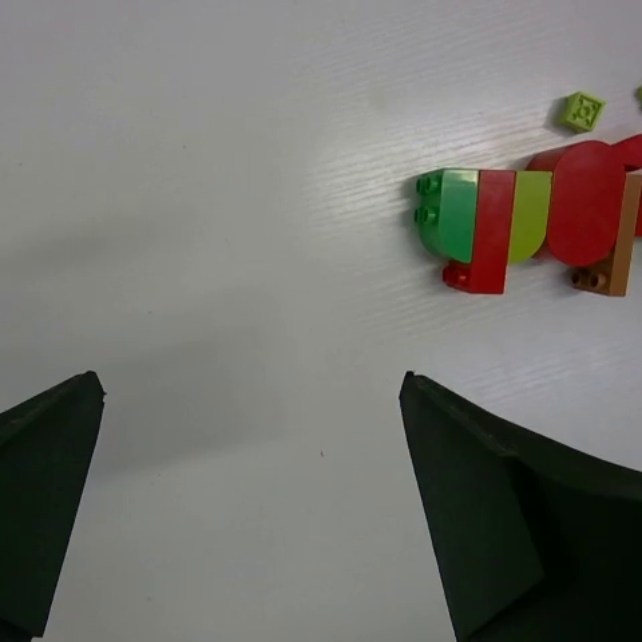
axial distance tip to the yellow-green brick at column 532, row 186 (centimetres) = 13.9
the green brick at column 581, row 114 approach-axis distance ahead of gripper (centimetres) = 18.0
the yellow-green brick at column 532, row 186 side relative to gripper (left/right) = right
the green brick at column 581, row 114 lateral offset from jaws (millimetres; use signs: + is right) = 173
